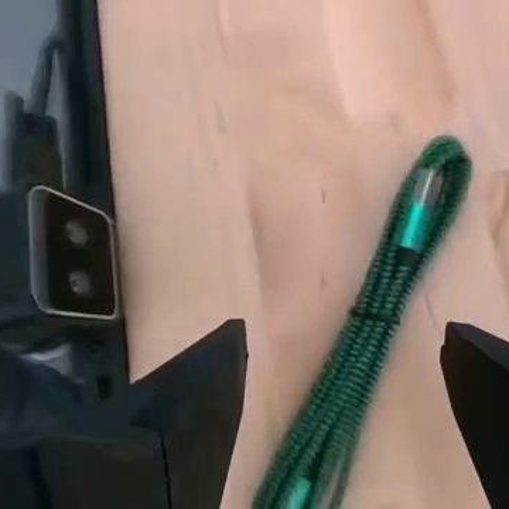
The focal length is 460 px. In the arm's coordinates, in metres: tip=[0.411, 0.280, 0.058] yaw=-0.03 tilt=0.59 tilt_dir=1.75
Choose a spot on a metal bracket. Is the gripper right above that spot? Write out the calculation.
Metal bracket: at (71, 269)
Where the gripper would land: (359, 342)
Gap right in the picture ≈ -0.088 m
Gap up in the picture ≈ 0.021 m
Picture right, in the arm's axes = (cos(yaw), sin(yaw)) = (cos(-0.03), sin(-0.03)) = (1.000, -0.030)
Picture up, in the arm's axes = (-sin(yaw), cos(yaw)) = (0.030, 1.000)
Move = gap right · picture right + gap up · picture up = -0.088 · (1.000, -0.030) + 0.021 · (0.030, 1.000) = (-0.087, 0.024) m
New position = tip + move = (0.411, 0.280) + (-0.087, 0.024) = (0.324, 0.304) m
Distance to move = √((-0.087)² + 0.024²) = 0.090 m
Lined up (within 0.02 m)? 0.090 ≥ 0.02, so no
